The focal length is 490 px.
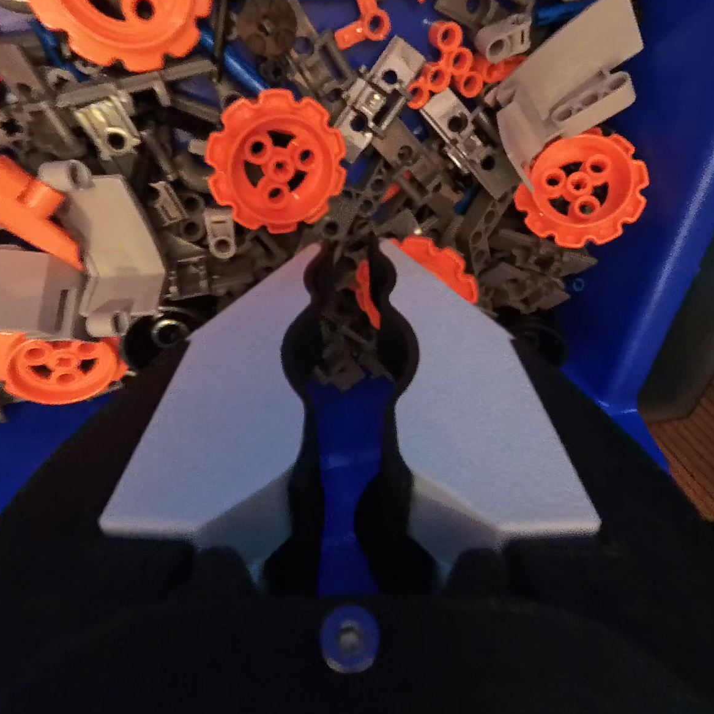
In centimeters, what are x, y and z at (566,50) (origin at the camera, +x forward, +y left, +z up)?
(13.5, -6.2, 9.2)

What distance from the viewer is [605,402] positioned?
0.20 m

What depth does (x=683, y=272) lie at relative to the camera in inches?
6.33

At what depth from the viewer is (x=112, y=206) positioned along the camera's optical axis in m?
0.13

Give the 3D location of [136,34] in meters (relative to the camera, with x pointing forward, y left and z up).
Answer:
(0.106, 0.052, 0.076)

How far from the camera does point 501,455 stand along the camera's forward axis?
7.5 centimetres

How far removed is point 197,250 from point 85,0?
71 millimetres

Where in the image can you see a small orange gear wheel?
[440,271]

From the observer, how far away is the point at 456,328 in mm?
98

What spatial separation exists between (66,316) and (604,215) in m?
0.17

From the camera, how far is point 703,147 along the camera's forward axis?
0.14 meters

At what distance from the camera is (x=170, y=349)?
93mm

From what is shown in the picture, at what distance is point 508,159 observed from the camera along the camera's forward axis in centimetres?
15.1

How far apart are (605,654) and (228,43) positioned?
0.473ft
